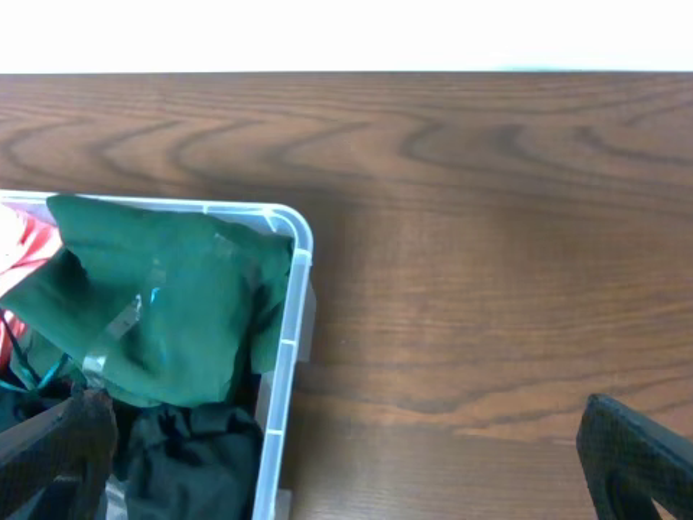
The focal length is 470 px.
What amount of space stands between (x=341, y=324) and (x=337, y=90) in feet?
0.815

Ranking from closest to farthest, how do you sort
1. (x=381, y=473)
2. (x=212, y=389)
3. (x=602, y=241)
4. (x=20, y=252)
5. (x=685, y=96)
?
(x=212, y=389) → (x=20, y=252) → (x=381, y=473) → (x=602, y=241) → (x=685, y=96)

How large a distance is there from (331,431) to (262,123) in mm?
313

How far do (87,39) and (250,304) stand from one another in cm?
38.7

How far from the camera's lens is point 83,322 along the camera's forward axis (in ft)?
0.962

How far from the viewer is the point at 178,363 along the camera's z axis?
0.910 ft

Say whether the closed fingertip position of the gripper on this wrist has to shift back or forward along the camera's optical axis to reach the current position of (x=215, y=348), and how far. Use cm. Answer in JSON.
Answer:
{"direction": "forward", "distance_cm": 17.8}

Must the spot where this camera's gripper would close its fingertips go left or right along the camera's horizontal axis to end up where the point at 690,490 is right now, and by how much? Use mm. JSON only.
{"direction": "right", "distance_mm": 49}

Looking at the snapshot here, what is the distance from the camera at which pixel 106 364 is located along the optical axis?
283mm

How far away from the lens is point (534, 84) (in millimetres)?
466

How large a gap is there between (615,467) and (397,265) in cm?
34.4

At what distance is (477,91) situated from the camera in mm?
472

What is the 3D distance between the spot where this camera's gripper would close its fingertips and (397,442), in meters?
0.309

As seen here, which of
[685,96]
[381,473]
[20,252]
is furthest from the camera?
[685,96]

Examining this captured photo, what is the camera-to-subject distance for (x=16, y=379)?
0.295 m

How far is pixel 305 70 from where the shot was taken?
50.2cm

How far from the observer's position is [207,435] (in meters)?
0.272

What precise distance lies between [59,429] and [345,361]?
1.101 feet

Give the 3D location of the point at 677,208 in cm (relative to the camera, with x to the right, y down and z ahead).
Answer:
(29.4, -4.5, 41.1)

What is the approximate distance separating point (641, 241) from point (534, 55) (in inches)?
7.94

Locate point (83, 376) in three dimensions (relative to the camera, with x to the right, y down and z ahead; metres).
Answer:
(-0.165, 0.073, 0.291)

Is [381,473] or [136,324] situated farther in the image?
[381,473]

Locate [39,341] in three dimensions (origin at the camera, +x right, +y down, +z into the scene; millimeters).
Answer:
(-196, 52, 297)

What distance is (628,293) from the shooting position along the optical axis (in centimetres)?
39.4

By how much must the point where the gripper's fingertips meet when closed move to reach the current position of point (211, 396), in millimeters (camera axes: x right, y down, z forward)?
(-79, 46, 180)

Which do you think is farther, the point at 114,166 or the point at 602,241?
the point at 114,166

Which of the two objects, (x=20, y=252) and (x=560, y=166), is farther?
(x=560, y=166)
